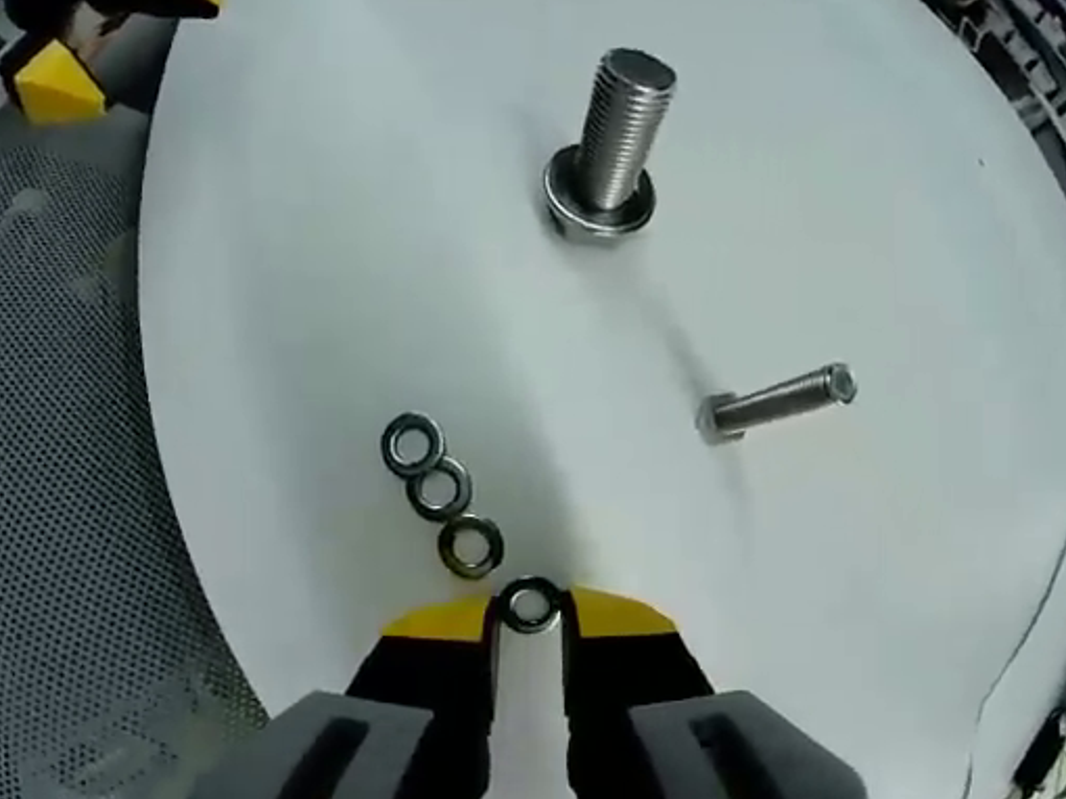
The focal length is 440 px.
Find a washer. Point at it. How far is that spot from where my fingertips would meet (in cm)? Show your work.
Where the fingertips would meet: pixel (547, 580), depth ≈ 12.8 cm
Washer: pixel (471, 569), depth ≈ 12.4 cm
Forward = object depth − fingertip depth = 12.4 − 12.8 = -0.4 cm
Right of the fingertips ≈ -2.3 cm
Down from the fingertips ≈ -0.5 cm
Total distance = √(forward² + right² + down²) = √((-0.4)² + (-2.3)² + (-0.5)²) = 2.4 cm
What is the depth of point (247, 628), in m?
0.119
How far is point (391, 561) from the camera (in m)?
0.125
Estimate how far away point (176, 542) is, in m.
0.124
